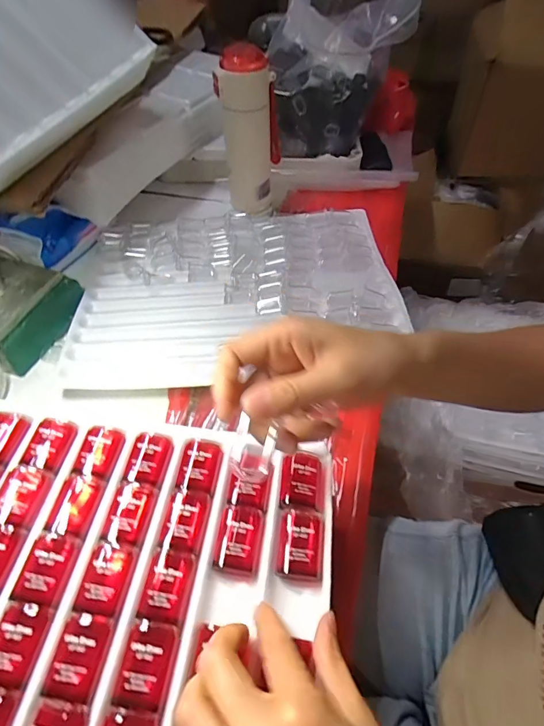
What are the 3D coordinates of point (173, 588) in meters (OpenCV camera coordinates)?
(-0.064, 0.146, 0.270)

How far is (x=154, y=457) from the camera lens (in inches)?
12.81

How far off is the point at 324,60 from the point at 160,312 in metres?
0.450

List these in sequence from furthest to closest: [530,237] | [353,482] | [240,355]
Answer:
1. [530,237]
2. [353,482]
3. [240,355]

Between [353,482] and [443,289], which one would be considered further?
[443,289]

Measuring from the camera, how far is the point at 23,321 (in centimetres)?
46.5

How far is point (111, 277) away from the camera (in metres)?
0.554

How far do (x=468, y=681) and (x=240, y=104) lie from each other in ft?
2.126

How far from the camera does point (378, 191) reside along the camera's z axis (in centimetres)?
69.4

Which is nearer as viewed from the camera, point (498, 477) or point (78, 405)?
point (78, 405)

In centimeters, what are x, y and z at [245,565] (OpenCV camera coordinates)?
(-1.8, 13.6, 27.9)

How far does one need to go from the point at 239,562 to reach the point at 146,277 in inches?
15.47

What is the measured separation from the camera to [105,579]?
10.72 inches

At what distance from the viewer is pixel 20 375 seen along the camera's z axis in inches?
18.58

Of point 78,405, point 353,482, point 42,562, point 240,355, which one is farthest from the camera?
point 78,405

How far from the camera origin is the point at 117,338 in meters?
0.470

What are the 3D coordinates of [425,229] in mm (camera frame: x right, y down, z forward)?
(459, -398, 1243)

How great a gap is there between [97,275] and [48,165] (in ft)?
0.454

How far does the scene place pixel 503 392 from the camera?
1.066ft

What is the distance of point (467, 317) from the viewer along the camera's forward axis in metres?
0.797

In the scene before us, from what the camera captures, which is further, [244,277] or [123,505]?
[244,277]

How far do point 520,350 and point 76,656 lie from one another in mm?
360

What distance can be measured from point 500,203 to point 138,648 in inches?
54.85
